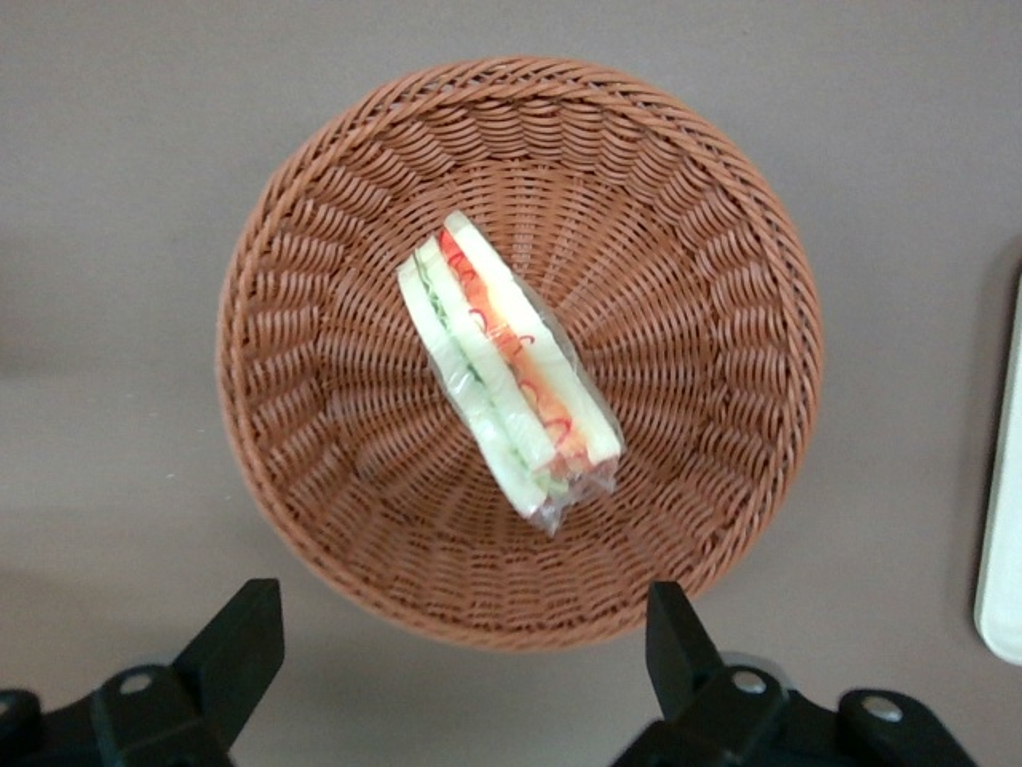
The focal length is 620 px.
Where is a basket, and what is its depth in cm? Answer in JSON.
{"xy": [655, 240], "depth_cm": 32.3}
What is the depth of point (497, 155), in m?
0.31
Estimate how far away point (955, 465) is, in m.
0.36
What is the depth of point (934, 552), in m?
0.38
